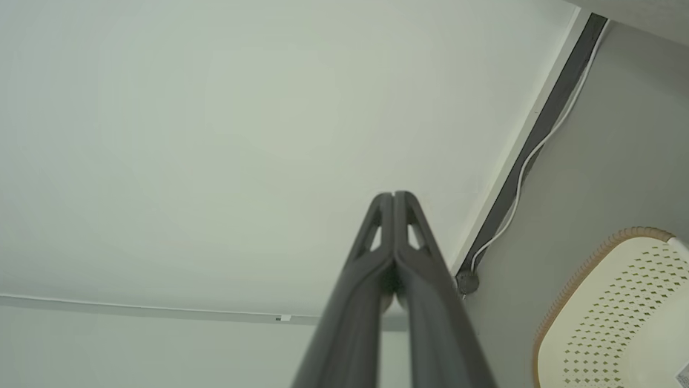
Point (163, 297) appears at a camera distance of 88.6 cm.
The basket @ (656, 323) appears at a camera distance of 40.5 cm.
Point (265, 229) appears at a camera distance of 79.0 cm.
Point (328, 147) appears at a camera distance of 68.4 cm.
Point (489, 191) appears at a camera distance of 74.6 cm.
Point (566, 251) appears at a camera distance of 56.2 cm.
